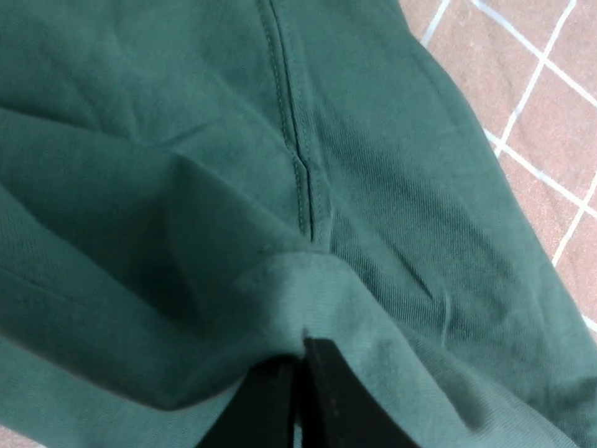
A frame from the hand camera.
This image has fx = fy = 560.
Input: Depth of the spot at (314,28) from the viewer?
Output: 18.3cm.
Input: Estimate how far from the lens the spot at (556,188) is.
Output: 23.2cm.
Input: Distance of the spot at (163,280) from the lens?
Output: 16.8cm.
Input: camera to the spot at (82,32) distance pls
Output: 16.0cm.
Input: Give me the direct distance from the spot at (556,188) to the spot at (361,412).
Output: 18.0cm.
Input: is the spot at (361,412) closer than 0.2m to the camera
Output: Yes.
